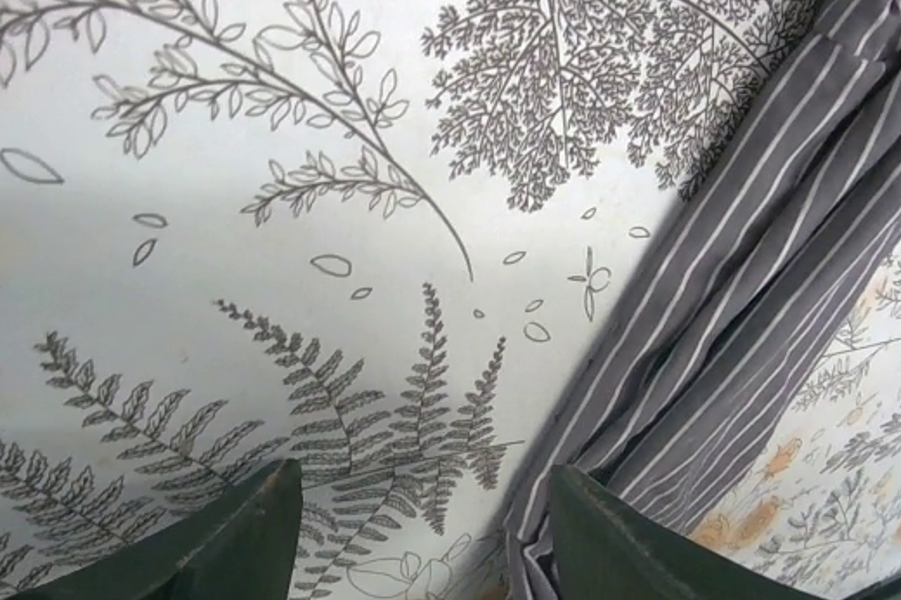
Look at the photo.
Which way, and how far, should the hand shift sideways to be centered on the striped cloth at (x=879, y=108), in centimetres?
10.4 to the right
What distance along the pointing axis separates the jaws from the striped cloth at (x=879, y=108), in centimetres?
6.7
